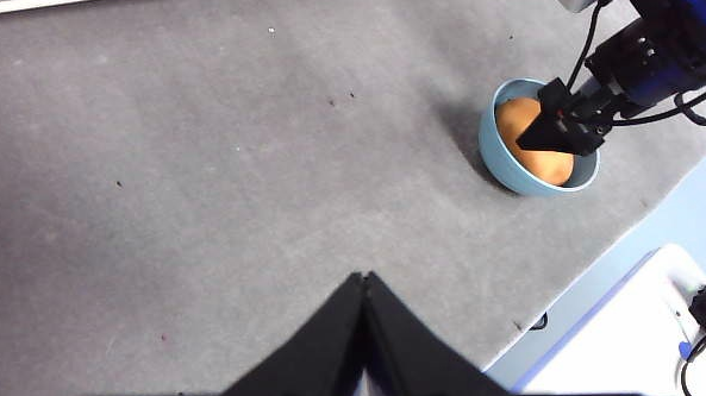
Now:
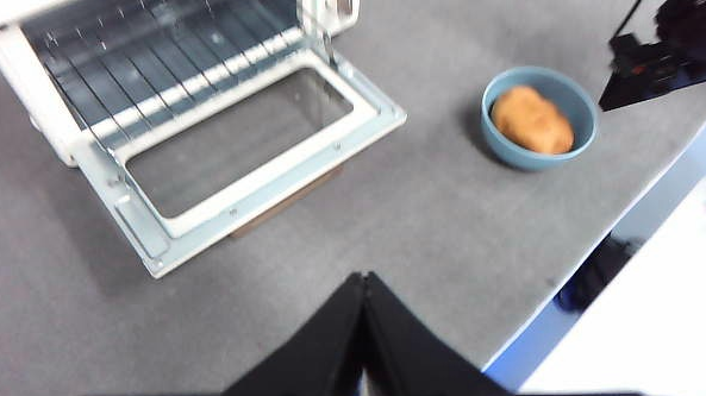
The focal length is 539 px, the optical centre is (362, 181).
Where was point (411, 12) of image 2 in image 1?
out of view
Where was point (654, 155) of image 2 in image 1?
[627, 209]
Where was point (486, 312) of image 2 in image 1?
hidden
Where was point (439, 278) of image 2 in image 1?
[402, 295]
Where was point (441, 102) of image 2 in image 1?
[432, 90]
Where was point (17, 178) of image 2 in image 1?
out of view
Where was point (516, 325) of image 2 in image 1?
hidden
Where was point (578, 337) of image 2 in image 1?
hidden
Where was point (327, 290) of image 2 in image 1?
[268, 282]
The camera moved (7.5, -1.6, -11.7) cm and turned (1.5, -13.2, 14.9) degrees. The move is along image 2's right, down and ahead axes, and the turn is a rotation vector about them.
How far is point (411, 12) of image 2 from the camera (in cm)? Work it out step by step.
In image 1: out of view, so can't triangulate
Estimated depth: about 70.9 cm
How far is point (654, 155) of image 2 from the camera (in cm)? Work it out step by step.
In image 1: (627, 209)
Lens distortion: small
Corrected for the turn = (627, 209) rotated by (-1.5, 13.2, -14.9) degrees = (803, 131)
Shift in x = 803 - 654 = 149 px
Pixels from centre = 803 - 362 = 441 px
Depth = (focal length * move right - pixels from centre * move ahead) / shift = (539 * 7.5 - 441 * (-11.7)) / 149 = (4042.5 - (-5159.7)) / 149 = 9202.2 / 149 = 61.8 cm
